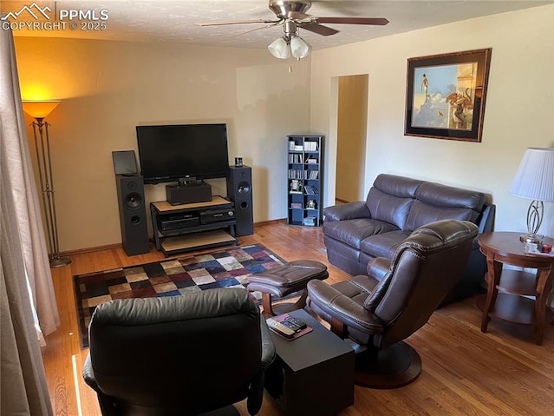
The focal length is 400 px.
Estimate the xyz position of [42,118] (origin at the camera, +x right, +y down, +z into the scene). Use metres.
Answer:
(-2.42, -0.92, 4.16)

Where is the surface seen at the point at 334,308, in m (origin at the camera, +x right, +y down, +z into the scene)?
(0.34, 0.60, 2.42)

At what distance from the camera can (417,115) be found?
4.33 m

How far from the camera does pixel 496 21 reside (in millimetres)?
3445

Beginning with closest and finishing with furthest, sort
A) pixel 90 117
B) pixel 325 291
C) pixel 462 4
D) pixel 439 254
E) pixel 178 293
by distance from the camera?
1. pixel 439 254
2. pixel 325 291
3. pixel 462 4
4. pixel 178 293
5. pixel 90 117

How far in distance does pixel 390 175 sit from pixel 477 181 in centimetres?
97

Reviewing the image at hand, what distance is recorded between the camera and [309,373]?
6.95ft

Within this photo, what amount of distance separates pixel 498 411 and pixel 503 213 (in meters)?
1.85

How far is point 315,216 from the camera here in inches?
235

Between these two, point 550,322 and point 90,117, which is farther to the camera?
point 90,117

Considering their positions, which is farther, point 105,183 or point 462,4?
point 105,183

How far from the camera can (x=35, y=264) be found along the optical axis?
3.01 meters

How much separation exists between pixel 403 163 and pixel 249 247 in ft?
6.86

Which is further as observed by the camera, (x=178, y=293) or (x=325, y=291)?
(x=178, y=293)

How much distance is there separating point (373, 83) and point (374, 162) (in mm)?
953

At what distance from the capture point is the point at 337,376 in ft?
7.27

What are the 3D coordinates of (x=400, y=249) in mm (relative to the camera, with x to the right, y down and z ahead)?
(652, 219, 2126)

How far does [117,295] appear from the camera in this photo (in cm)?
376

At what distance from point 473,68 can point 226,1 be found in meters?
2.30

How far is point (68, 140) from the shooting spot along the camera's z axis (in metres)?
4.57

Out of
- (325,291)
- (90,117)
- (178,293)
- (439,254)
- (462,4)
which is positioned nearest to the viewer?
(439,254)

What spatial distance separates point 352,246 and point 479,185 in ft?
4.29

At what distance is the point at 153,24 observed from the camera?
3.69 meters
